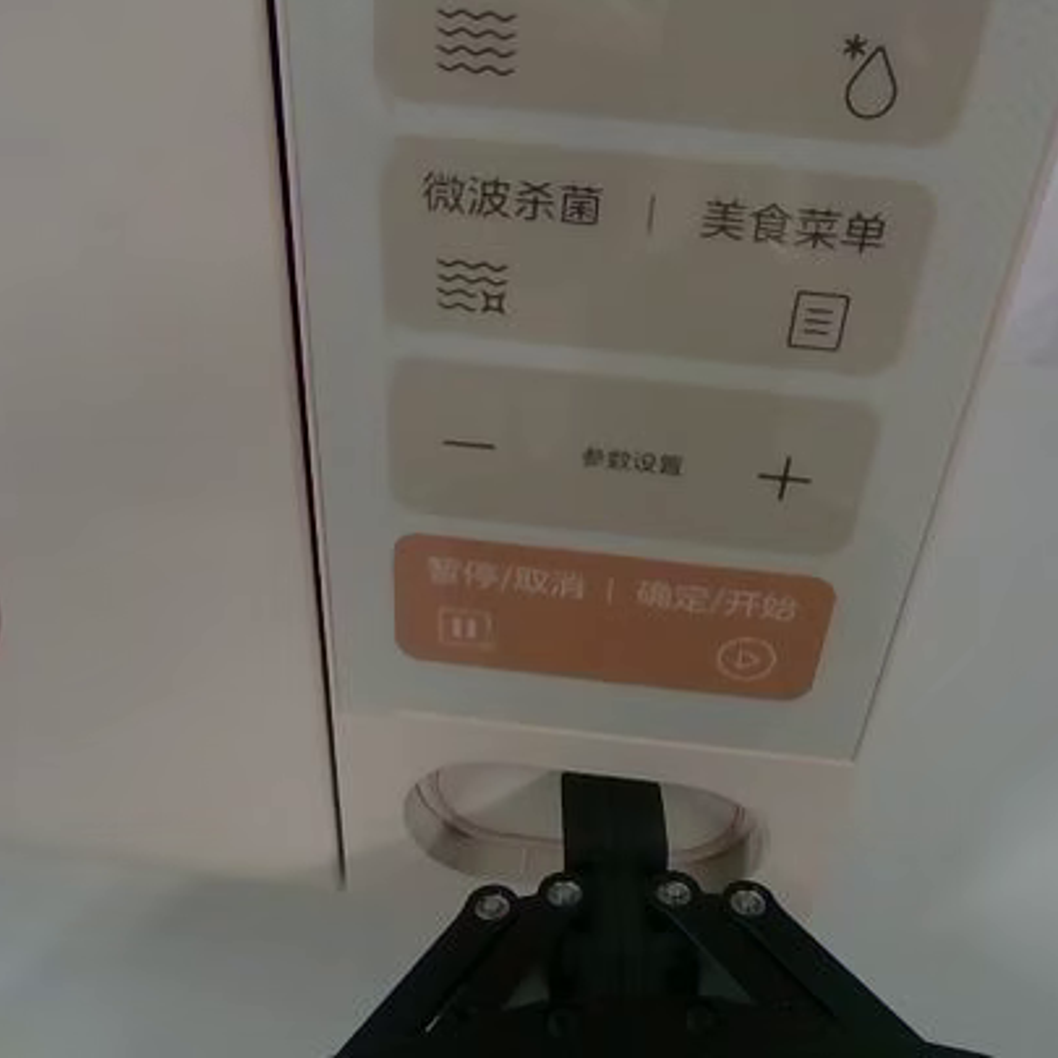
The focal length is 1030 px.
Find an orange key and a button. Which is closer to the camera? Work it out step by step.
Orange key: pixel (615, 615), depth ≈ 13.8 cm
Button: pixel (709, 832), depth ≈ 17.0 cm
Depths: 13.8 < 17.0
Answer: orange key
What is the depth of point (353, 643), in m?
0.146
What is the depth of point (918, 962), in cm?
19.3
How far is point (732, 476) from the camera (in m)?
0.124
